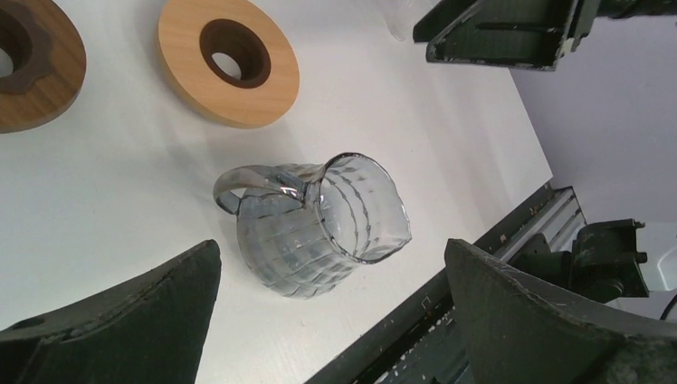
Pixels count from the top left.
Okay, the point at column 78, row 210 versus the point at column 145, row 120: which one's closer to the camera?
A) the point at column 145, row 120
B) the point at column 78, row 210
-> B
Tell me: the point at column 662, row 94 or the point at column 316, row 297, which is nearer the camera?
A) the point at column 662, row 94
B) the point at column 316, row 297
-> B
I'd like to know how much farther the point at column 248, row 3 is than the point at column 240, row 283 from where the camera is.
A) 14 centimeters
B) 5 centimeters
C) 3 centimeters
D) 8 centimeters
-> B
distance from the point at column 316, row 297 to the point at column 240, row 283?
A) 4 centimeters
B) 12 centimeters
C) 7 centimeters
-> C
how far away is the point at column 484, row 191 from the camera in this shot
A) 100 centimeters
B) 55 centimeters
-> B
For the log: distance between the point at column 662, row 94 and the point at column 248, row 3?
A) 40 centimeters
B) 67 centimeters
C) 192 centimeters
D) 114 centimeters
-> B
